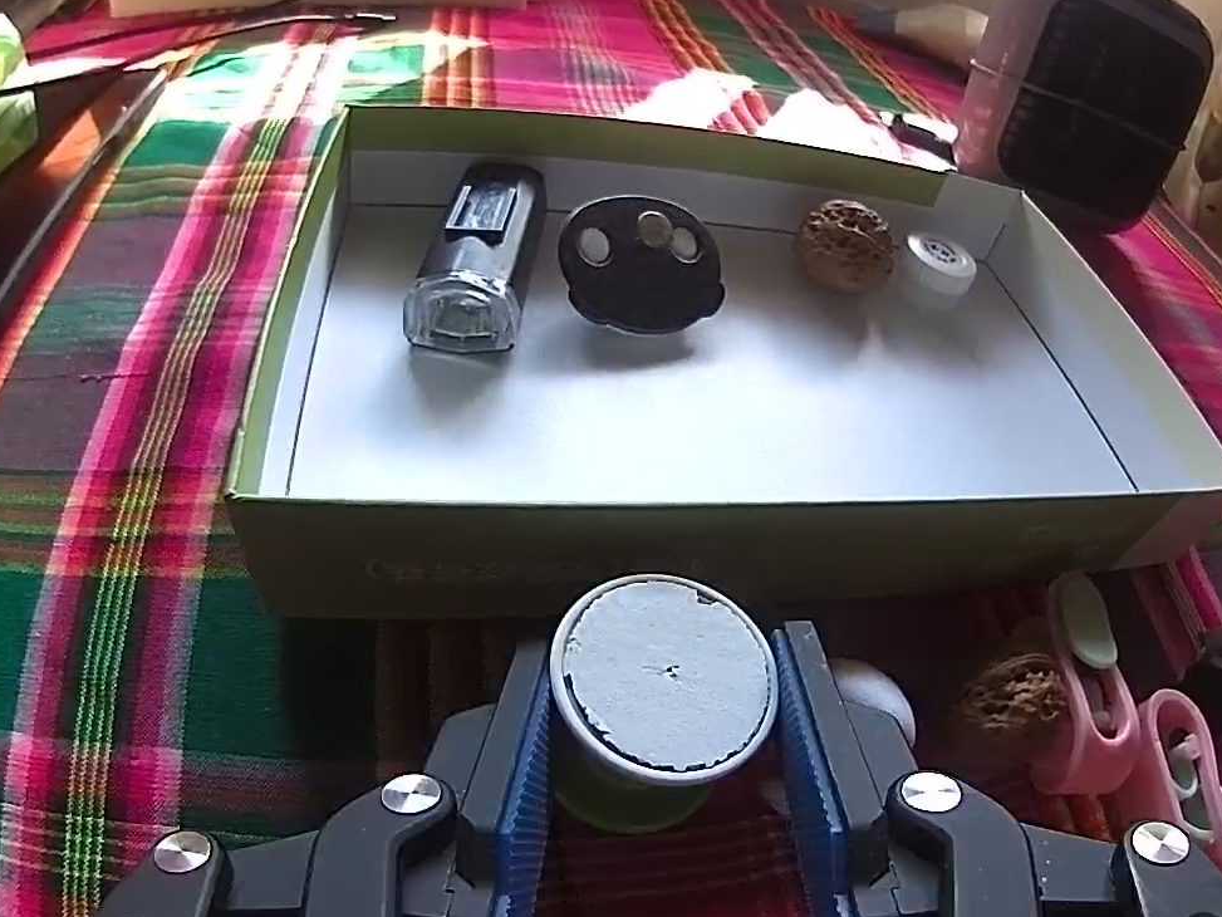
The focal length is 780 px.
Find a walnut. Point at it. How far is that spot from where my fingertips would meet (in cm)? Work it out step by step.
Where the fingertips would meet: at (664, 649), depth: about 13.1 cm
Walnut: at (844, 243), depth: about 22.6 cm
Ahead = object depth - fingertip depth = 22.6 - 13.1 = 9.5 cm
Right of the fingertips: about 5.5 cm
Down from the fingertips: about -9.7 cm
Total distance = sqrt(ahead^2 + right^2 + down^2) = sqrt(9.5^2 + 5.5^2 + (-9.7)^2) = 14.6 cm
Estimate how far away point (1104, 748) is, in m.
0.130
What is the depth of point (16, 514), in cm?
12.8
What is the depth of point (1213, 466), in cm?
18.2
